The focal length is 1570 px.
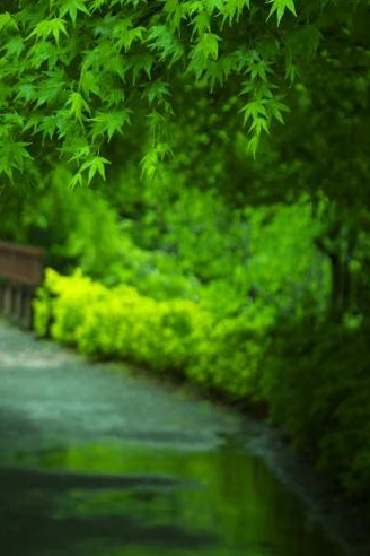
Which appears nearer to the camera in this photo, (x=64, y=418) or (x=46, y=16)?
(x=46, y=16)

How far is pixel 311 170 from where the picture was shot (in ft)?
36.6

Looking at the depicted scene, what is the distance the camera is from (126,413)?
57.7ft

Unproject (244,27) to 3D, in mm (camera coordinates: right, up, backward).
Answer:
(207, 876, -5538)

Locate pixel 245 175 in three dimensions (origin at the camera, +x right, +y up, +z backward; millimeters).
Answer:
(483, 817, -12628)

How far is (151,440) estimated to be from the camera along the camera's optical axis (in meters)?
15.8

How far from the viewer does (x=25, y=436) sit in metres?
15.8

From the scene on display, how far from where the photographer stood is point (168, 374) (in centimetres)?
2062

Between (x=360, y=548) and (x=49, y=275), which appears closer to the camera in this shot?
(x=360, y=548)

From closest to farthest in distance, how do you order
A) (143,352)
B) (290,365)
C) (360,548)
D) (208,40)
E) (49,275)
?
1. (208,40)
2. (360,548)
3. (290,365)
4. (143,352)
5. (49,275)

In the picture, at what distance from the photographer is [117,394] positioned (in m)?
19.2

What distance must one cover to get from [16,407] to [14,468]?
3784 mm

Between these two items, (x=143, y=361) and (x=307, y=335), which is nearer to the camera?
(x=307, y=335)

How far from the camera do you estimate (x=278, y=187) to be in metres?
12.3

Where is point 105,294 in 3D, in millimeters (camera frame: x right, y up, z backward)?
(-1198, -246, -23669)

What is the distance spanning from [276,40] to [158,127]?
0.52 m

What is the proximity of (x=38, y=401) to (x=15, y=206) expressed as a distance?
20.0ft

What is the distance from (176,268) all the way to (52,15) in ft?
54.9

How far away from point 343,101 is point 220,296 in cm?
930

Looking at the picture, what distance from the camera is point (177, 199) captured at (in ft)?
56.8

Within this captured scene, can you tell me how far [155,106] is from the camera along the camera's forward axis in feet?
18.2

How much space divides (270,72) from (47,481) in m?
8.46

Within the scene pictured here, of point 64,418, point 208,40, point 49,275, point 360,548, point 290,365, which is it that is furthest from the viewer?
point 49,275
